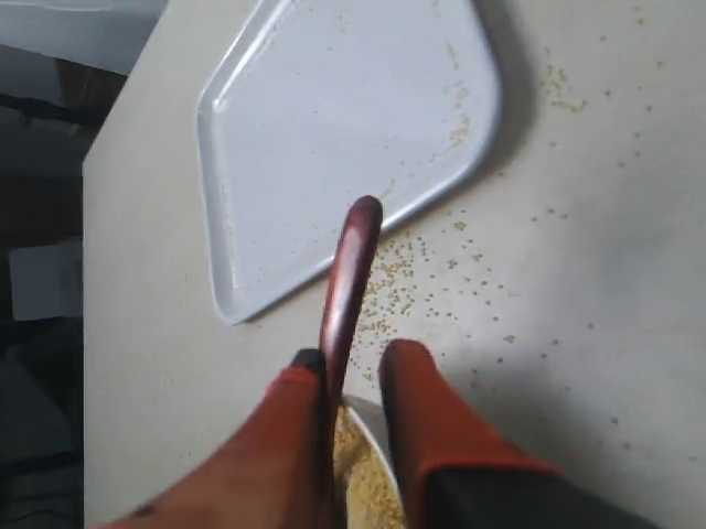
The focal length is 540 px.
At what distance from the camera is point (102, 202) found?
69.9 centimetres

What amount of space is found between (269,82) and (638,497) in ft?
0.99

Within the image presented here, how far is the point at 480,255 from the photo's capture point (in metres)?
0.21

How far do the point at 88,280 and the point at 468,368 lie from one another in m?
0.65

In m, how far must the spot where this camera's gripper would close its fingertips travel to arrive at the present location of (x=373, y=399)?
0.14

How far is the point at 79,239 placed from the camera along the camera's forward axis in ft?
4.83

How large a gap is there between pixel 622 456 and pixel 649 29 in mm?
131

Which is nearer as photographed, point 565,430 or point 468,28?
point 565,430

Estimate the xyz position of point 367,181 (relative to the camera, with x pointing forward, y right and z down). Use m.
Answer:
(0.269, 0.008, -0.030)

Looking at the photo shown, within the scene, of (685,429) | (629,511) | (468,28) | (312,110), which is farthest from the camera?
(312,110)

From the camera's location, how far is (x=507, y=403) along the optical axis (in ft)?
0.65

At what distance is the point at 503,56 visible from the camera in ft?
0.69

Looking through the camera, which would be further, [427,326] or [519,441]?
[427,326]

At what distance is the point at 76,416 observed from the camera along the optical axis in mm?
1445

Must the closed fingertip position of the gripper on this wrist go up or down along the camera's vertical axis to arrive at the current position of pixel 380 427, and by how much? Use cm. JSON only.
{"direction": "down", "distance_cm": 2.8}

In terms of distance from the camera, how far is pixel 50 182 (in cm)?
161.3

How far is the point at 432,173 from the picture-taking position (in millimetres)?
232

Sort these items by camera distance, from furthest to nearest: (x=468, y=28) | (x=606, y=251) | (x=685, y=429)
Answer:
(x=468, y=28) → (x=606, y=251) → (x=685, y=429)

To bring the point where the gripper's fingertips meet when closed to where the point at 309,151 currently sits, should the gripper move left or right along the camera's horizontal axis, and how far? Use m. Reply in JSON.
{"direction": "left", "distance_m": 0.026}

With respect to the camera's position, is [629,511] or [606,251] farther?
[606,251]

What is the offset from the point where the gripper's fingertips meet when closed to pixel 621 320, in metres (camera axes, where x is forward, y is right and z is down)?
(0.048, 0.081, -0.010)

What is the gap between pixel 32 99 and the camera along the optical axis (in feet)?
2.69

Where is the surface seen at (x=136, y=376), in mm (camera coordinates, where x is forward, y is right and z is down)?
(543, -213, 134)

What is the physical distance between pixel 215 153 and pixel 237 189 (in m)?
0.05

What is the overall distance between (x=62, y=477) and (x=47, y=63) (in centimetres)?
98.9

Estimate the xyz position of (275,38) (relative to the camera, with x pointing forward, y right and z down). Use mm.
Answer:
(356, -50, -133)

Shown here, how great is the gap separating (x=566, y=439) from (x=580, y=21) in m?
0.14
